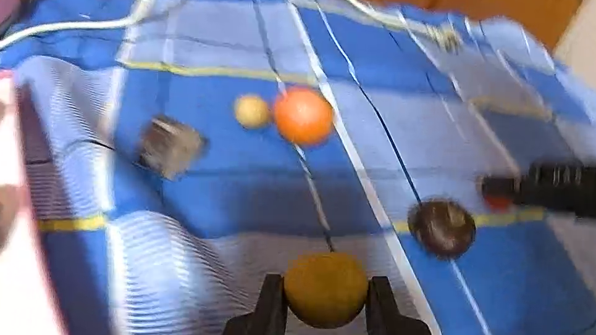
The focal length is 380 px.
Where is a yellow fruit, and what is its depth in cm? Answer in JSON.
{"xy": [324, 289], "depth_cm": 11.4}
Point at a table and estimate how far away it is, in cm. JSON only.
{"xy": [203, 224], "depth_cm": 19.5}
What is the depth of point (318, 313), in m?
0.112
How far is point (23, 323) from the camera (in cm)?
12.2
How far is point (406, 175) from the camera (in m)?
0.275
